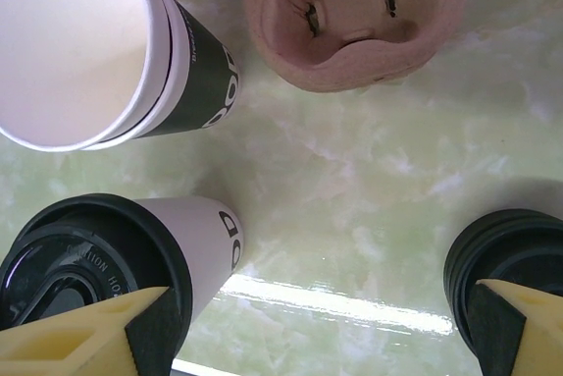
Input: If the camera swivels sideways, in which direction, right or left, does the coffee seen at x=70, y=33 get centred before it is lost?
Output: Left.
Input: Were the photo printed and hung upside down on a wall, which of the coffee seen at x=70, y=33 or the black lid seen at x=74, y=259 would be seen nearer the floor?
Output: The coffee.
